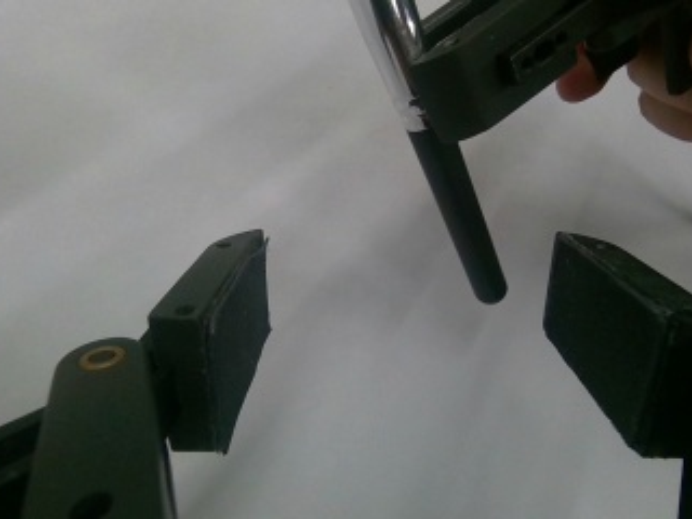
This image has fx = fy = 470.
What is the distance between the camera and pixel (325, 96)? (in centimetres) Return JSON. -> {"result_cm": 23.7}
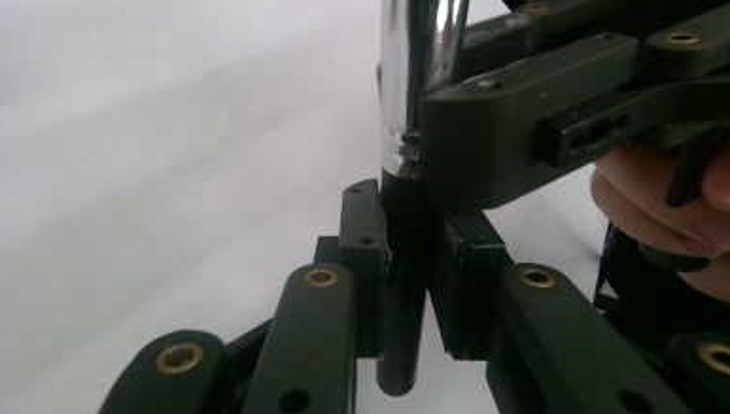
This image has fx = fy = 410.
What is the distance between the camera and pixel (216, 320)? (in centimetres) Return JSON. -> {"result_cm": 13.7}
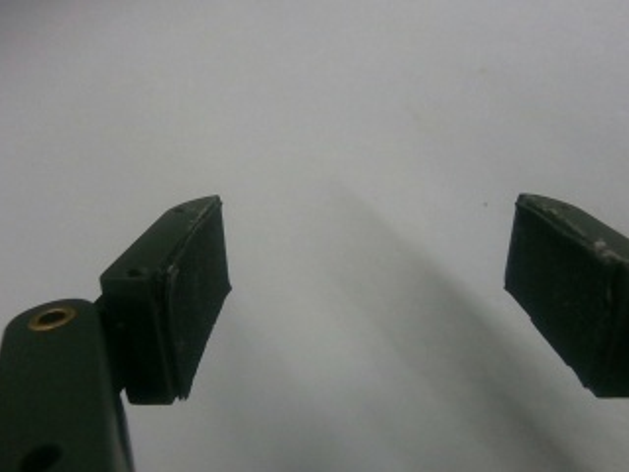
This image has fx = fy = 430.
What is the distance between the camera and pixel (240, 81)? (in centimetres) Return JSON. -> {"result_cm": 19.9}
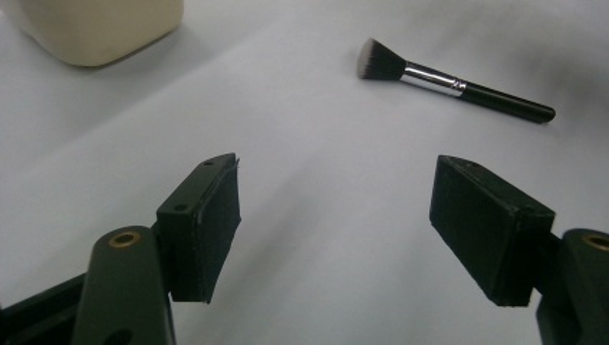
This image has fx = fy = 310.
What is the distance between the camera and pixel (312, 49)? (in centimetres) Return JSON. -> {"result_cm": 22.4}
